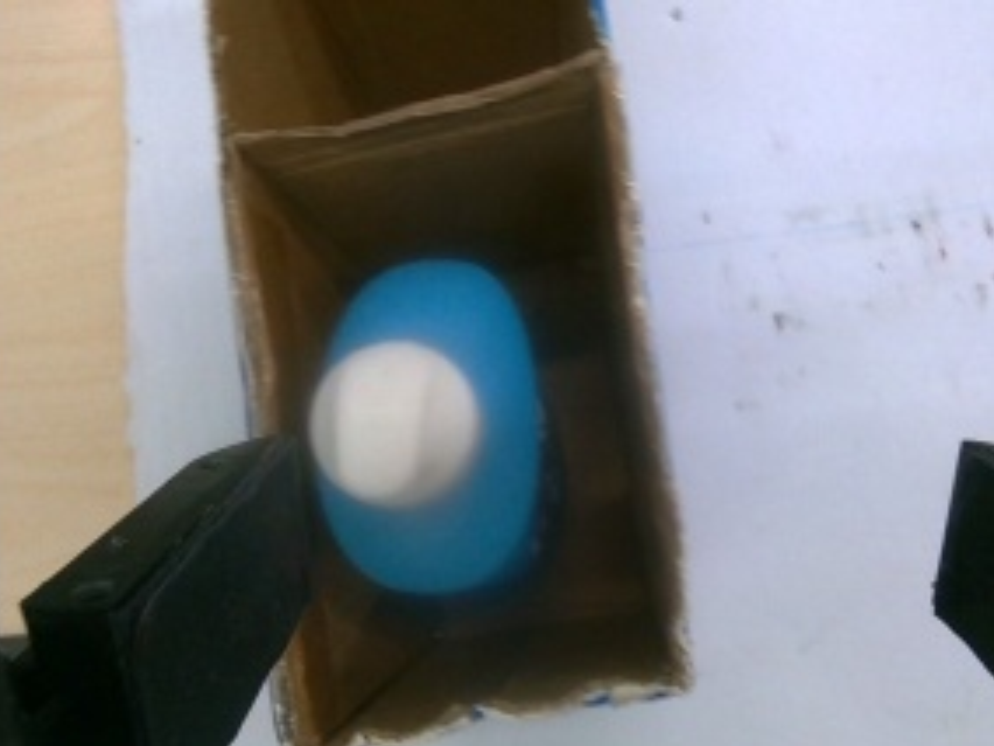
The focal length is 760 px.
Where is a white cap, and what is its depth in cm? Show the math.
Pixel: (397, 411)
Opposite edges: (336, 483), (454, 364)
Apparent size = √((454 − 336)² + (483 − 364)²) = 168 px
True size ≈ 3.2 cm
Depth = focal length × true size / apparent size = 760 × 3.2 / 168 = 14.5 cm
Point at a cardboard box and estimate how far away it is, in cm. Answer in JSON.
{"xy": [425, 134], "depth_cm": 19.5}
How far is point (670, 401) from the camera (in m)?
0.34
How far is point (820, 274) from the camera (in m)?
0.34
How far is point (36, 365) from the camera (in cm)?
38.1
